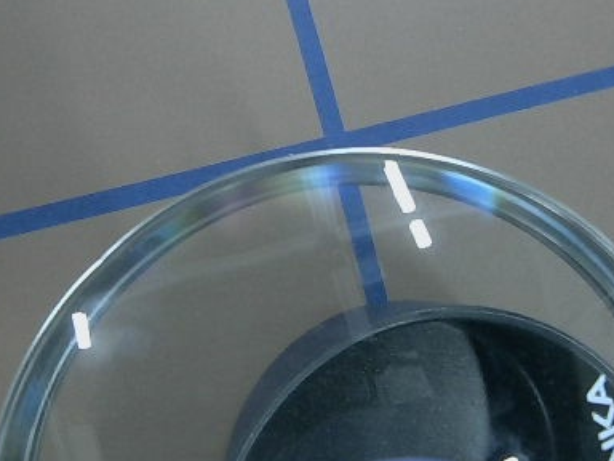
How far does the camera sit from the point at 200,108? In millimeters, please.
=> 336
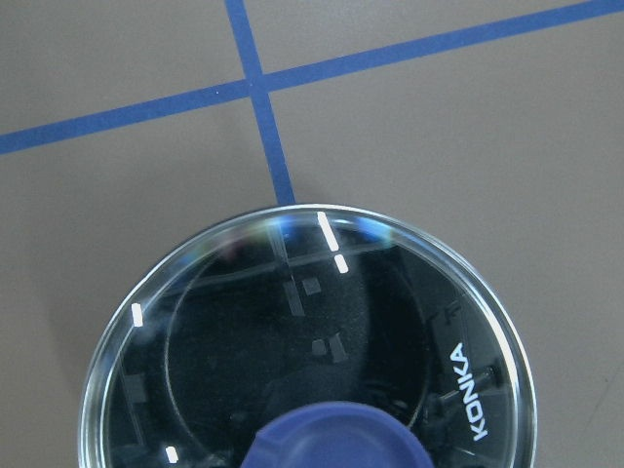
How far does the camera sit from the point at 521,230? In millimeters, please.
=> 268
